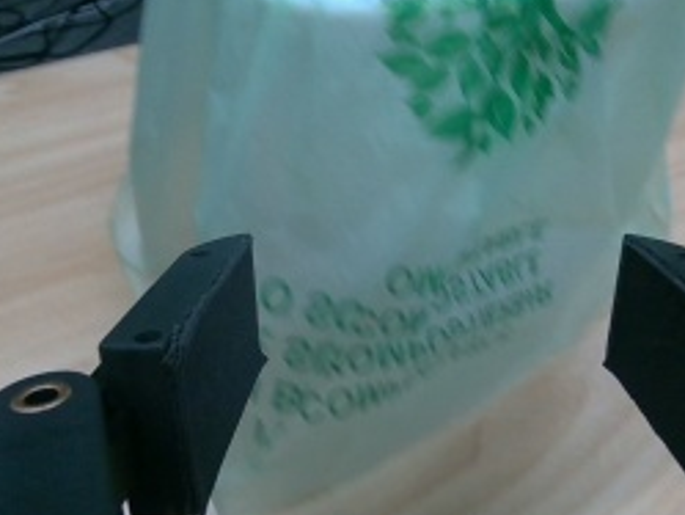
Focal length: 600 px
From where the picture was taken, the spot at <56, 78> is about 39.9 centimetres away.
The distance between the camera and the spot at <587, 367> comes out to 24.4 centimetres.
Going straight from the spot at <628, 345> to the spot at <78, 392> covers 8.2 centimetres.
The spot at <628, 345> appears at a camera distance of 9.7 centimetres.
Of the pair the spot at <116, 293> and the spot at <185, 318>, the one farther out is the spot at <116, 293>.
